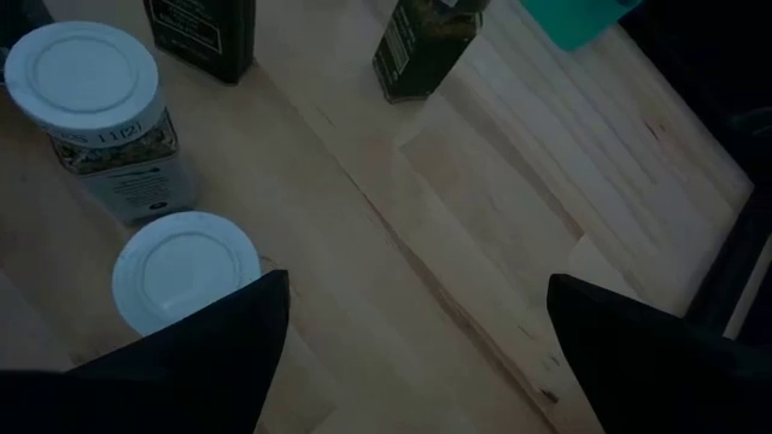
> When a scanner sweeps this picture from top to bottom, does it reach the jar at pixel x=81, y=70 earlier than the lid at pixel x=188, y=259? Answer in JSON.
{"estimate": "yes"}
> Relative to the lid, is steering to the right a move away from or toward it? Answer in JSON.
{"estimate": "away from"}
